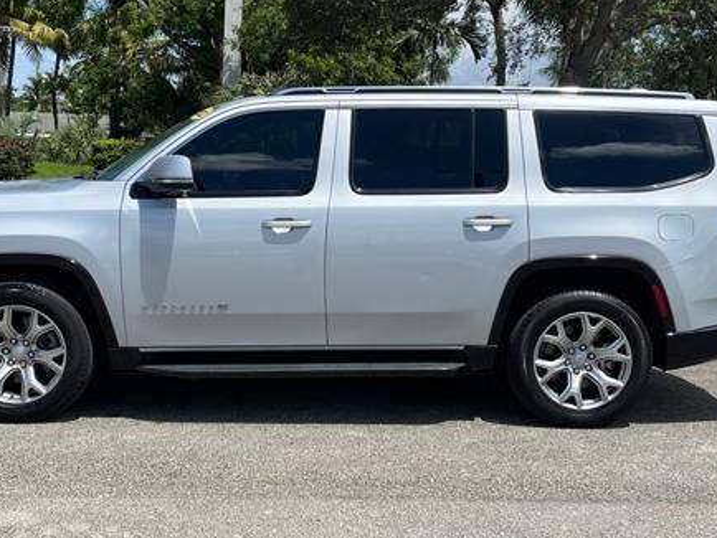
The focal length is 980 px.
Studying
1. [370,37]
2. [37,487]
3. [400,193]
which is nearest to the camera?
[37,487]

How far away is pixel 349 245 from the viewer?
5409 millimetres

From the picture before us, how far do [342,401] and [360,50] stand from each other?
46.5 ft

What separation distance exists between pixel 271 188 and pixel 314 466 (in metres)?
1.56

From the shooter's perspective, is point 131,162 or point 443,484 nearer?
point 443,484

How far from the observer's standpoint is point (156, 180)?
17.4ft

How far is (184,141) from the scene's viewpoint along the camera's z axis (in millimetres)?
5550

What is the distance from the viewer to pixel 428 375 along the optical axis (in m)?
5.54

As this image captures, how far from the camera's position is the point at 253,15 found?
2335cm

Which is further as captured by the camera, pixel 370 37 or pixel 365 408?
pixel 370 37

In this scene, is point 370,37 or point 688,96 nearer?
point 688,96

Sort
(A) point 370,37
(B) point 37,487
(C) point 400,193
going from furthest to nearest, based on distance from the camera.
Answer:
(A) point 370,37, (C) point 400,193, (B) point 37,487

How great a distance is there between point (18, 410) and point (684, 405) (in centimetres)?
405

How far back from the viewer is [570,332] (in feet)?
18.5

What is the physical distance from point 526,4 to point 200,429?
14.4 meters

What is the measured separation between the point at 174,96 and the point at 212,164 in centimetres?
2476

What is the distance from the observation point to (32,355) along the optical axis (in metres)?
5.48

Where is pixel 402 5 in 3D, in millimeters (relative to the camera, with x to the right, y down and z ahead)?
(704, -4235, 15583)

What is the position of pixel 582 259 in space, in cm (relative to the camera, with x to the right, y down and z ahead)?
(125, -5, 550)

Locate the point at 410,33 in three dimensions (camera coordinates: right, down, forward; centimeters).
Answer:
(104, -470, 1938)

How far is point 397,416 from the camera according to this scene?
591 cm

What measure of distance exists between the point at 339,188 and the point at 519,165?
1037mm

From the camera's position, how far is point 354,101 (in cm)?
561
